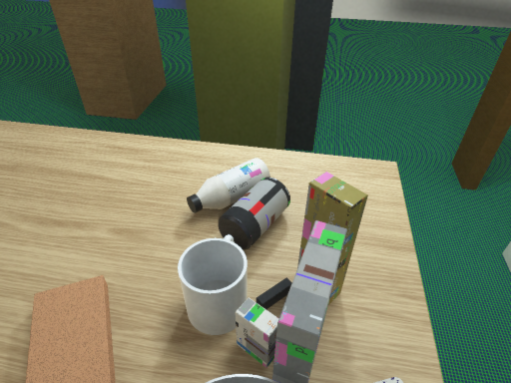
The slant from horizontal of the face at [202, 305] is 90 deg.
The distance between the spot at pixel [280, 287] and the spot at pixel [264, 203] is 134 mm.
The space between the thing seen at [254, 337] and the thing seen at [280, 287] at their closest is 31 mm.
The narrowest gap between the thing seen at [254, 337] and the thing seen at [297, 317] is 15 mm.
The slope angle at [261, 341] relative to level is 90 deg.
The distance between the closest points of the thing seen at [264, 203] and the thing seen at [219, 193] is 5 mm.
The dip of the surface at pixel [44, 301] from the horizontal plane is 0 deg.
